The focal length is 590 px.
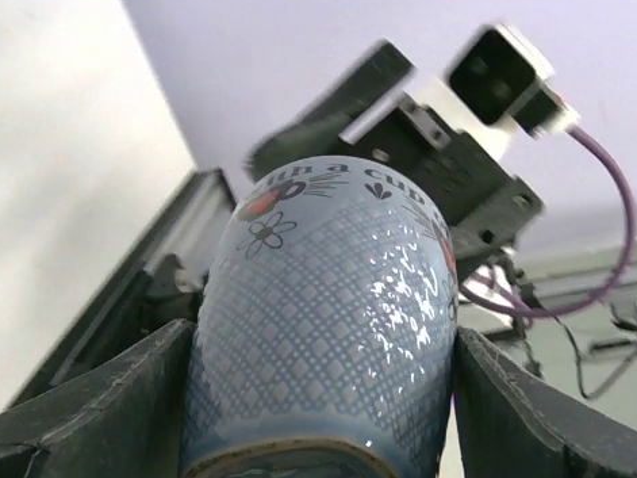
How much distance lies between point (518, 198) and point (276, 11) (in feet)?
1.740

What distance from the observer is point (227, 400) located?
10.4cm

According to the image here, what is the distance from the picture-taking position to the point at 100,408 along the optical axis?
0.295 ft

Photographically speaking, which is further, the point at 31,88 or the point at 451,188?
the point at 31,88

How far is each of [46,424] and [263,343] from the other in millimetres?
38

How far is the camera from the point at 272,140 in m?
0.231

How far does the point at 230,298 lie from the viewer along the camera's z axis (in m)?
0.119

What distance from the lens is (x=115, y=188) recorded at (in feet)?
2.037

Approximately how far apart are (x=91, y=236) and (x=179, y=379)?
1.571ft

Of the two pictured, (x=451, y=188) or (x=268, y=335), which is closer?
(x=268, y=335)

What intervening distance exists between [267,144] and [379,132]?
0.108 metres

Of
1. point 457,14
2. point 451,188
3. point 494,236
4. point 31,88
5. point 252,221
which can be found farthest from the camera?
point 457,14

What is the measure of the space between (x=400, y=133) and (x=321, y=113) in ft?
0.234

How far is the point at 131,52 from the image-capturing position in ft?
2.313

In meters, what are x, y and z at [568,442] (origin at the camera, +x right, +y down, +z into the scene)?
(0.033, 0.026, 0.073)

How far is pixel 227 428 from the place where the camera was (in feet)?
0.329

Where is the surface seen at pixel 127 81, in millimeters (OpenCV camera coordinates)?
(-215, -177, 682)

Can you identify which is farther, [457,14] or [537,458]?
[457,14]

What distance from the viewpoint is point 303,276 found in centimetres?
11.5

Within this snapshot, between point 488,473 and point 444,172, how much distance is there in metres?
0.222

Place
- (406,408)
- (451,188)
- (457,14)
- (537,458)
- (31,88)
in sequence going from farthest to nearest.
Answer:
(457,14)
(31,88)
(451,188)
(406,408)
(537,458)

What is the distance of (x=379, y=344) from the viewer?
0.355 feet

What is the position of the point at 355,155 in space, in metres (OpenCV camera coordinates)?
(0.020, -0.043, 0.308)
